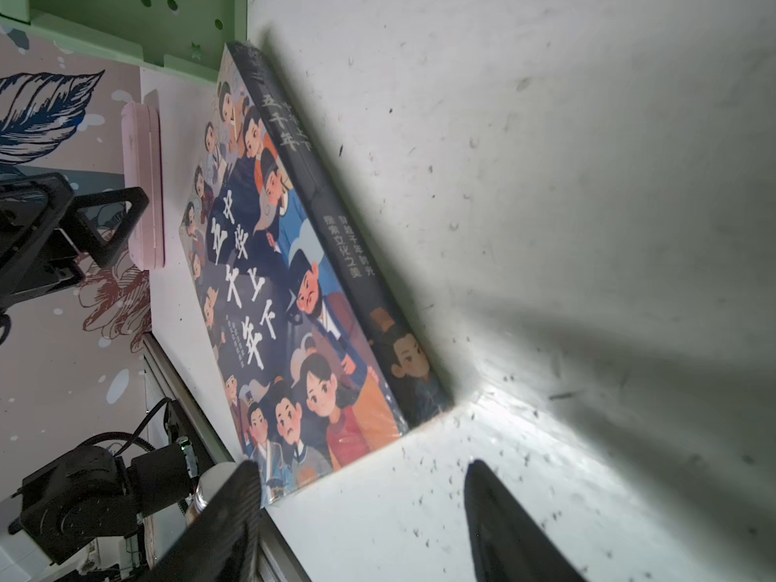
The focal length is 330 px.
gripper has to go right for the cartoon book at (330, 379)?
No.
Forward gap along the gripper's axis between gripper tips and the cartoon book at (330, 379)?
5.9 cm more.
